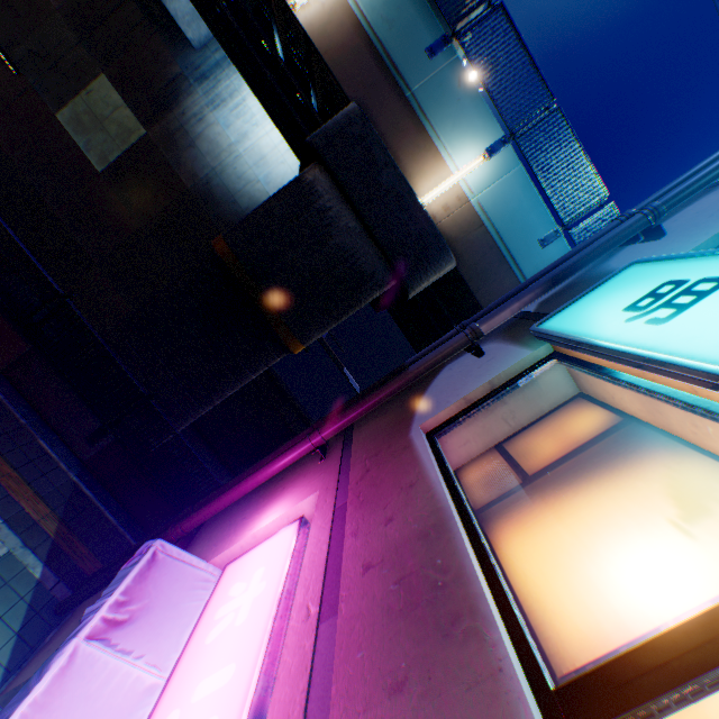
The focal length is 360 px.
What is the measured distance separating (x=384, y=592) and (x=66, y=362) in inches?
338

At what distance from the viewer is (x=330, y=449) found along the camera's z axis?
5125 mm

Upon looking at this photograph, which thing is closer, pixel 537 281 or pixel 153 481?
pixel 537 281

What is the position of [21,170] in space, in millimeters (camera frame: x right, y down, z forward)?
(-16052, -9001, 17094)

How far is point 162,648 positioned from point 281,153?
18.3m

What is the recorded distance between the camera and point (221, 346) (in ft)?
29.1

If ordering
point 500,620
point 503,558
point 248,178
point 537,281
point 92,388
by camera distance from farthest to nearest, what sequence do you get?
point 248,178 > point 92,388 > point 537,281 > point 503,558 > point 500,620

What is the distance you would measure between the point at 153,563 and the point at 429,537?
137 inches

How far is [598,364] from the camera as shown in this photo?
10.1 ft

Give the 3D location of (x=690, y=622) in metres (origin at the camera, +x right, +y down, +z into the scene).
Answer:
(1.21, 0.96, 1.31)

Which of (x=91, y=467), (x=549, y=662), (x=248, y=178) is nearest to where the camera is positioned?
(x=549, y=662)

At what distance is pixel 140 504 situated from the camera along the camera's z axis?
798 cm

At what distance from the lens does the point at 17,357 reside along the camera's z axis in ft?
24.1

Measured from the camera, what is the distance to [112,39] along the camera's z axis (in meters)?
16.0

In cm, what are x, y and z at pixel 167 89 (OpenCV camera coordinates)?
(-872, -1230, 1636)

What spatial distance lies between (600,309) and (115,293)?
20.9m

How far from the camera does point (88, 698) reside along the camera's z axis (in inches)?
112

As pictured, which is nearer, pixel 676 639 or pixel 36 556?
pixel 676 639

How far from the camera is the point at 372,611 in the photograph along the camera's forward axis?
2113 mm

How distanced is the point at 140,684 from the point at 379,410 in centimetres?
371

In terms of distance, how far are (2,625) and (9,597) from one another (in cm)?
38

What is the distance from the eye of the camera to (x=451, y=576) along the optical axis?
1983 mm

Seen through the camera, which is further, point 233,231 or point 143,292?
point 143,292
